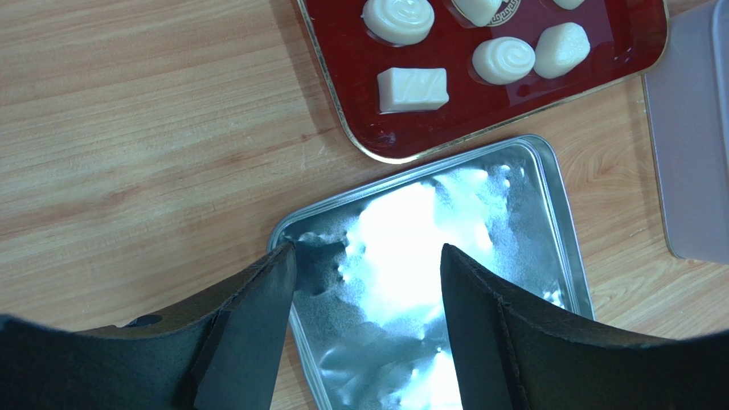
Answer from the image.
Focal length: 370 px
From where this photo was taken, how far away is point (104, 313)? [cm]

About 17 cm from the camera.

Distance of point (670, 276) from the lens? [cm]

Its depth is about 29 cm.

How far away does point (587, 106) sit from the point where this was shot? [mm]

The camera is 254 mm from point (587, 106).

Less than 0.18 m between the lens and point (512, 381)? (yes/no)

Yes.

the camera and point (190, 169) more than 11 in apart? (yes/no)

No.

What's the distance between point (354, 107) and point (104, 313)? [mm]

Close to 157 mm.

